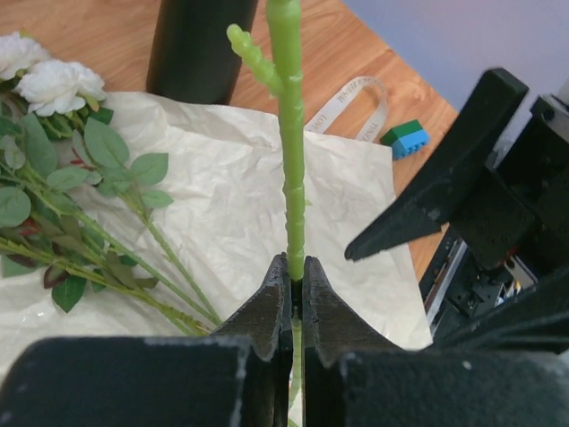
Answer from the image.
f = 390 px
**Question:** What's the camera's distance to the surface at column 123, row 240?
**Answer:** Approximately 15.0 inches

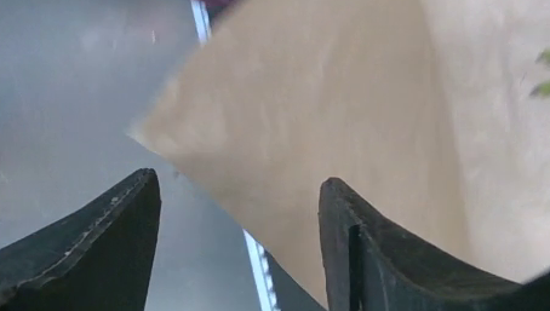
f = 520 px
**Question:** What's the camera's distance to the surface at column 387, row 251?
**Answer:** Approximately 3.5 inches

